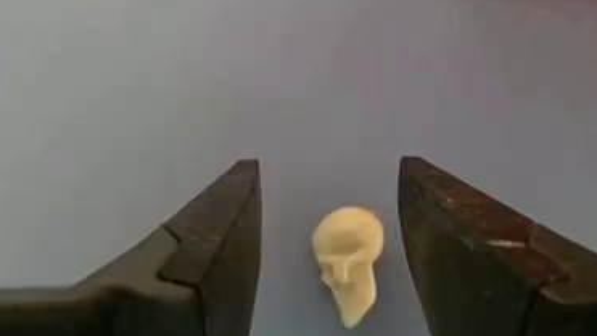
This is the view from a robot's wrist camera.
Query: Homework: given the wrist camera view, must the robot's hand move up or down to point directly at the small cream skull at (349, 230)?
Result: Down.
